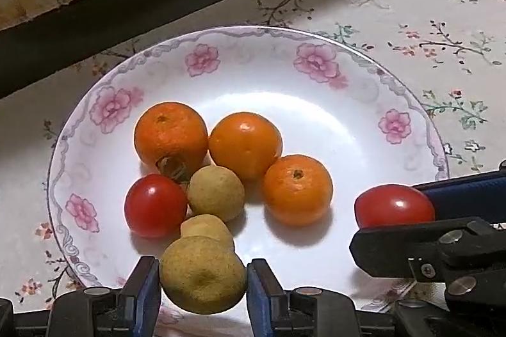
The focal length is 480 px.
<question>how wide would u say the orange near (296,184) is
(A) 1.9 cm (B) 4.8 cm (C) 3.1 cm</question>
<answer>(C) 3.1 cm</answer>
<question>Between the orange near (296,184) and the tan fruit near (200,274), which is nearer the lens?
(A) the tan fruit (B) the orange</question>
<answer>(A) the tan fruit</answer>
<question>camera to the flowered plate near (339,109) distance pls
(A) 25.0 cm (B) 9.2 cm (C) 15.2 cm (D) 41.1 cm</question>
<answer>(A) 25.0 cm</answer>
